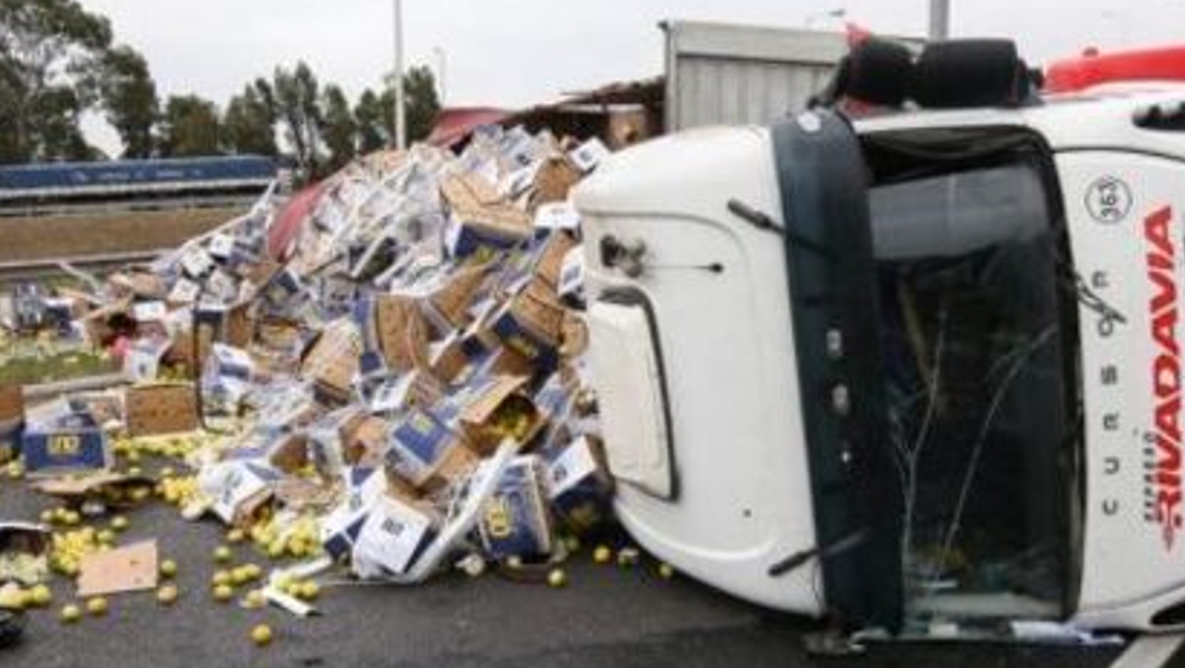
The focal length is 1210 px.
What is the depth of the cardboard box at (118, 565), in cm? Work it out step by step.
Edges: (78, 573), (160, 563)
Physical size ~ 36.2 cm
Size in pixels = sqrt((160 - 78)**2 + (573 - 563)**2) = 83 px
Distance from the camera = focal length * physical size / size in pixels = 1210 * 36.2 / 83 = 527.7 cm
